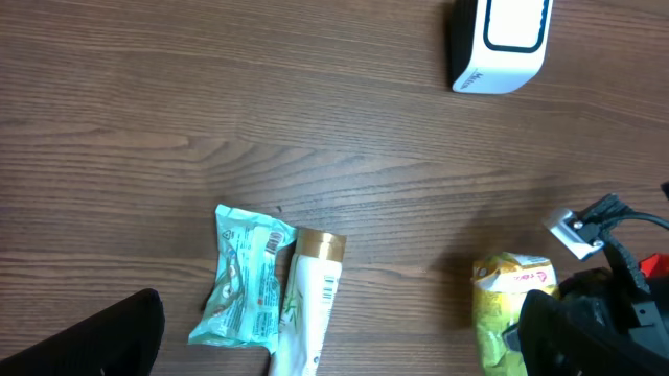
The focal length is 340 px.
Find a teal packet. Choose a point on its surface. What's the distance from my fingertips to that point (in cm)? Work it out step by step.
Where the fingertips would meet: at (332, 309), depth ≈ 9.5 cm
Teal packet: at (237, 324), depth ≈ 30.4 cm
Forward = object depth − fingertip depth = 30.4 − 9.5 = 20.9 cm
Right of the fingertips ≈ -8.8 cm
Down from the fingertips ≈ 8.8 cm
Distance = √(forward² + right² + down²) = √(20.9² + (-8.8)² + 8.8²) = 24.3 cm
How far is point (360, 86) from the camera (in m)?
0.386
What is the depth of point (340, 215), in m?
0.366
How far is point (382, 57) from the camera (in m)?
0.395
